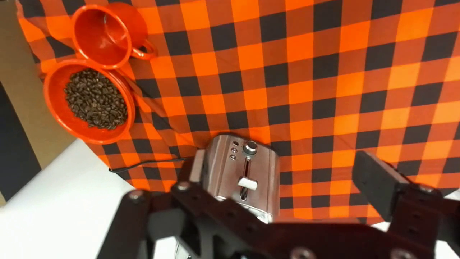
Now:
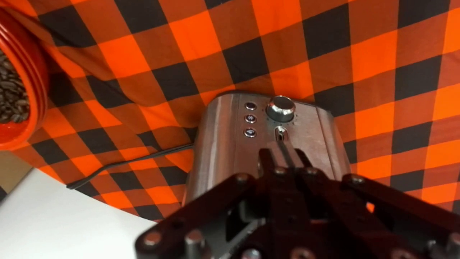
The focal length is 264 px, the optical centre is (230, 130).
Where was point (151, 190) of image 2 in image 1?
[166, 181]
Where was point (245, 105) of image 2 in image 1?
[233, 142]
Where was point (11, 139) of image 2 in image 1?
[106, 139]
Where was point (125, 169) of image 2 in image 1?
[153, 166]
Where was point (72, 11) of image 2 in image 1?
[154, 81]
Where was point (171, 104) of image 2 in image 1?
[192, 134]
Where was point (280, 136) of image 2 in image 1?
[247, 161]
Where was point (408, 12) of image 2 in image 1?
[316, 113]
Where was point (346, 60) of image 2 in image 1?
[287, 129]
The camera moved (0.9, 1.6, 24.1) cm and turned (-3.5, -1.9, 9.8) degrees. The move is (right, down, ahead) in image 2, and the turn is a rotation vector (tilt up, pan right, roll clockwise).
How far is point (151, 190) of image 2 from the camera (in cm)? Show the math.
Match in image 1: (166, 181)
Lens distortion: small
Corrected for the turn = (166, 181) rotated by (3.5, 1.9, -9.8) degrees = (184, 173)
Disparity in x = 184 − 151 = 33 px
Pixels from centre = 184 − 230 = -46 px
Depth = (focal length × move right − pixels from centre × move ahead) / disparity = (264 × 0.9 − (-46) × 24.1) / 33 = (237.6 − (-1108.6)) / 33 = 1346.2 / 33 = 40.8 cm
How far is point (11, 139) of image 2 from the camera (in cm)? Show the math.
Match in image 1: (106, 139)
Lens distortion: small
Corrected for the turn = (106, 139) rotated by (3.5, 1.9, -9.8) degrees = (119, 143)
Disparity in x = 119 − 11 = 108 px
Pixels from centre = 119 − 230 = -111 px
Depth = (focal length × move right − pixels from centre × move ahead) / disparity = (264 × 0.9 − (-111) × 24.1) / 108 = (237.6 − (-2675.1)) / 108 = 2912.7 / 108 = 27.0 cm
